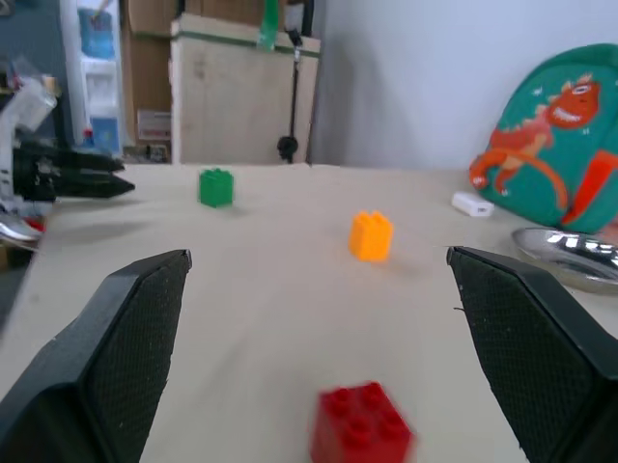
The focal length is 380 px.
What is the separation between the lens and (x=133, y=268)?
3.17 inches

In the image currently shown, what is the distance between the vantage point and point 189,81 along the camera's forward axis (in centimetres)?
114.3

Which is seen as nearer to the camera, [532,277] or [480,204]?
[532,277]

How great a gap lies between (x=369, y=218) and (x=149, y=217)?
0.801 ft

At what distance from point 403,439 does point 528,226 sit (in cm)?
53.4

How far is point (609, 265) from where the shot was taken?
0.428 m

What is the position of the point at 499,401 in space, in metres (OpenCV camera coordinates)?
(0.041, 0.036, 0.079)

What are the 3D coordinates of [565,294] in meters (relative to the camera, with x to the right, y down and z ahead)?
(0.049, 0.012, 0.069)

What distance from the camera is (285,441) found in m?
0.187

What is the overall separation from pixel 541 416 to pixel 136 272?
0.081 meters

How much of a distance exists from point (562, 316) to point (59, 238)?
1.310 ft

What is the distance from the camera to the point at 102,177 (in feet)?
1.399

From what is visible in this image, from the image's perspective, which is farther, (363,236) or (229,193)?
(229,193)

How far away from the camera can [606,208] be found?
0.536 meters

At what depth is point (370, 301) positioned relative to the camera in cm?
31.8

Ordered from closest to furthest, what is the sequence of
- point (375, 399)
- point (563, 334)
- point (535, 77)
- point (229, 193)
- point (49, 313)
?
1. point (563, 334)
2. point (375, 399)
3. point (49, 313)
4. point (229, 193)
5. point (535, 77)

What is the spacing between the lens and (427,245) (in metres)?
0.443

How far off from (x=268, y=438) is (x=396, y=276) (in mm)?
216

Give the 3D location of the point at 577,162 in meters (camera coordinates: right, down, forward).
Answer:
(0.405, -0.102, 0.550)

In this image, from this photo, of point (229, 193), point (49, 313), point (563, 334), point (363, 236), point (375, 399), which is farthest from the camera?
point (229, 193)

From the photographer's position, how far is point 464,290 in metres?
0.096

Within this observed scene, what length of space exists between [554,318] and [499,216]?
604 millimetres
